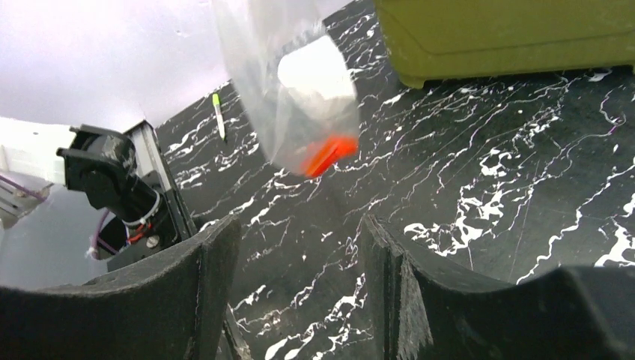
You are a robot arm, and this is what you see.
What depth would a depth sensor at the camera report for the point at (359, 322) in centimeters? A rough figure will do. Write numbers in words.
Thirty centimetres
What depth would a depth sensor at the camera report for the point at (52, 208) in centimeters? A rough figure will do. Write numbers in words.
Sixty-three centimetres
What depth would a depth sensor at the camera report for the point at (430, 29) in centimeters? A rough figure will do. Write numbers in words.
Forty centimetres
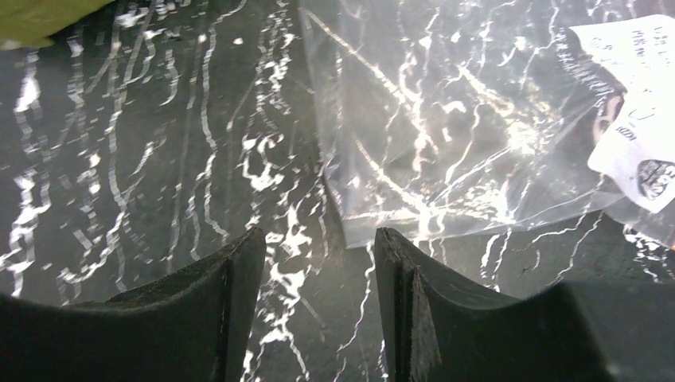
What depth would a depth sensor at the camera report for the point at (132, 97) in centimeters? A rough figure will do. Write numbers in words.
Twenty-six centimetres
What depth would a depth sensor at the camera report for the point at (630, 306) in centimeters? A rough figure will do. Write numbers in words.
Three centimetres
What depth would a depth sensor at the camera report for the point at (509, 47) in centimeters? A rough figure will do. Write numbers in words.
Twenty-four centimetres
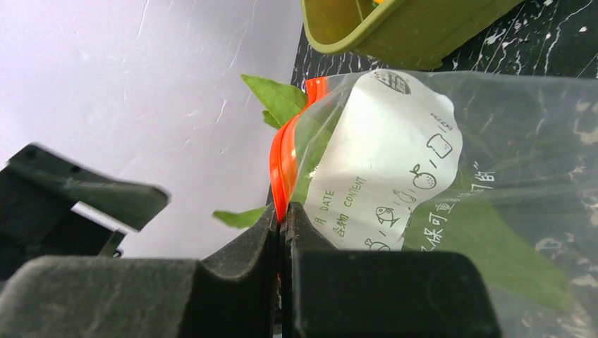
What depth would a depth sensor at the camera report for the point at (330, 186) in centimeters? A rough figure will do. Write numbers in words.
Fourteen centimetres
What depth would a depth sensor at the camera report for the point at (197, 168) in centimeters? A rough figure will do. Write numbers in words.
Seventy-one centimetres
What depth would a depth sensor at the camera report for the point at (63, 227) in centimeters? A rough figure will do. Write numbers in words.
Twenty-three centimetres
